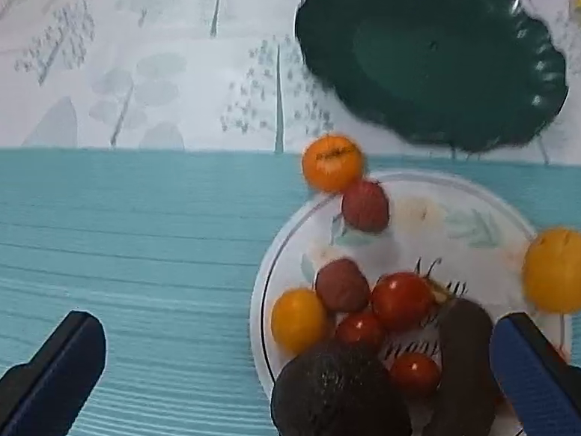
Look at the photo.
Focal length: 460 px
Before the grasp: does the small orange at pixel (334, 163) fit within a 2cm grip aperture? No.
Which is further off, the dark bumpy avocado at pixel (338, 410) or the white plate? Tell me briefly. The white plate is the farther one.
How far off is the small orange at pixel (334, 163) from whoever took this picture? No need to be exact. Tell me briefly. Looks like 28cm.
